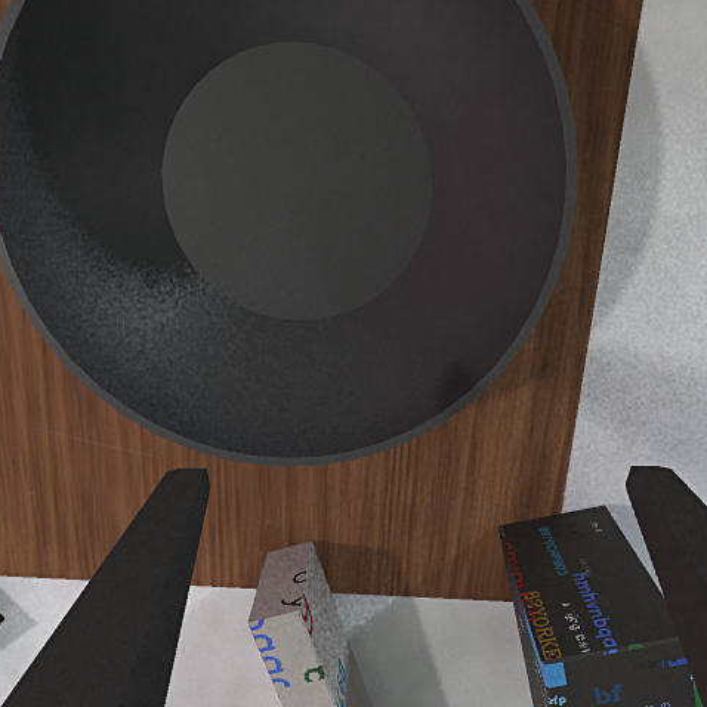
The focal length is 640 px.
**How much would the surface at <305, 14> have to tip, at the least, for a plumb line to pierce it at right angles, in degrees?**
43

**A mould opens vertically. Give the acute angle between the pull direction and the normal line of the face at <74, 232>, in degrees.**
51

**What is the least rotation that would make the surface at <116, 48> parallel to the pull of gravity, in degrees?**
41

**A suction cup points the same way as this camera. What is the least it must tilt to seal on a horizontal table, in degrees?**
17

